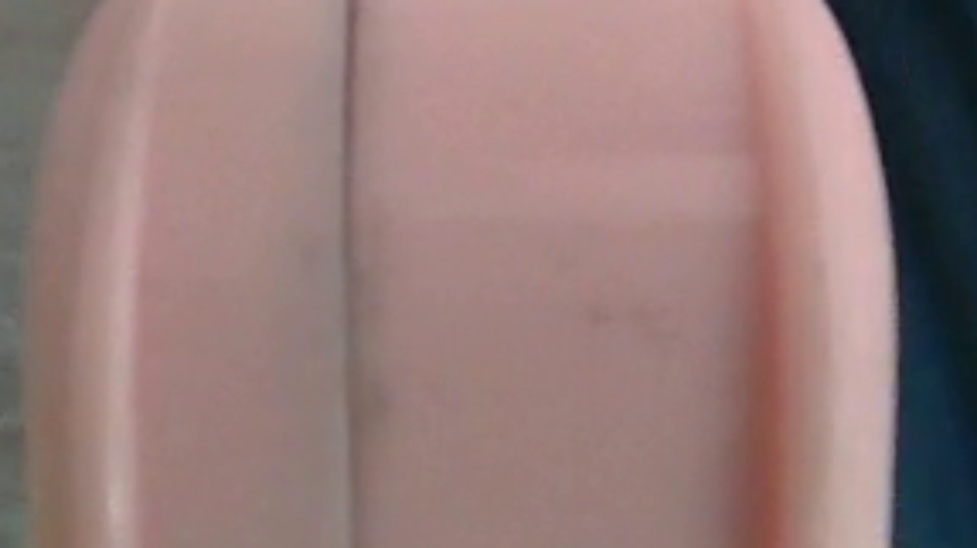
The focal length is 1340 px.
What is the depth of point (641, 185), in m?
0.06
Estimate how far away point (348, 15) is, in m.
0.06
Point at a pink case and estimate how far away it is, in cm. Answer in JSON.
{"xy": [461, 338], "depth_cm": 5.4}
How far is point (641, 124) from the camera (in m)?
0.06
